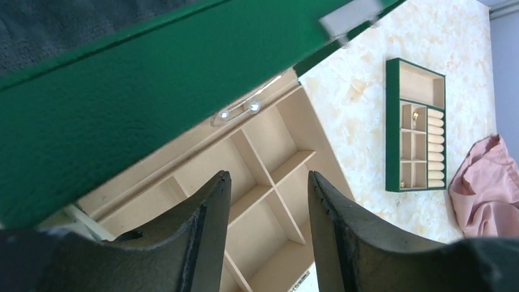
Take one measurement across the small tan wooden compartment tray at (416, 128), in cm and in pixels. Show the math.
Real span ≈ 22.3 cm
Edges: (415, 65), (415, 190)
Span in pixels = 190 − 65 = 125 px
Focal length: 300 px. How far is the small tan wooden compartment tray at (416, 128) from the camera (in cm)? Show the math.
Distance = focal length × real span ÷ span in pixels = 300 × 22.3 ÷ 125 = 53.5 cm
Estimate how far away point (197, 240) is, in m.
0.080
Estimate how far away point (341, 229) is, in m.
0.080
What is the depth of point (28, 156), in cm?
6.3
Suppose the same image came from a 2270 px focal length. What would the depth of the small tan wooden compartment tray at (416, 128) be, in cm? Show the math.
Distance = focal length × real span ÷ span in pixels = 2270 × 22.3 ÷ 125 = 405.0 cm
